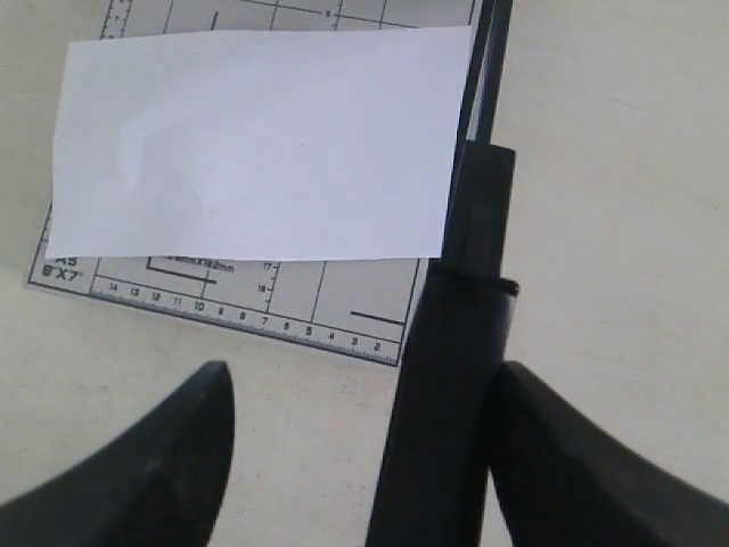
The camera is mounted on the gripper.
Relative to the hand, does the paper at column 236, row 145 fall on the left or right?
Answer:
I'm going with left.
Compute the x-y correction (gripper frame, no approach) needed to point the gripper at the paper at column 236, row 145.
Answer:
It's 5.5 centimetres to the left and 2.8 centimetres up.
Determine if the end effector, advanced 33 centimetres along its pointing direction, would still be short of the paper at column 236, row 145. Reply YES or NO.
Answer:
NO.
